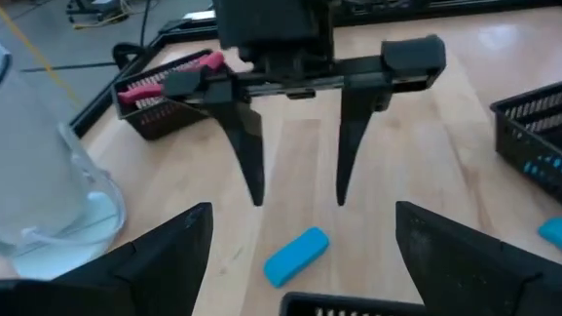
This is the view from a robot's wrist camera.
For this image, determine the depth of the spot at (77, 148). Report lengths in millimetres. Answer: 275 millimetres.
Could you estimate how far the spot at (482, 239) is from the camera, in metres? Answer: 0.076 metres.
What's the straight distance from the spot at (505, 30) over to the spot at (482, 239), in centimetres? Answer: 60.1 centimetres.
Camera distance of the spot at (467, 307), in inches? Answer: 2.9 inches.
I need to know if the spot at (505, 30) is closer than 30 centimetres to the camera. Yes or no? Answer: No.
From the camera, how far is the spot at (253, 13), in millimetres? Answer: 158 millimetres.
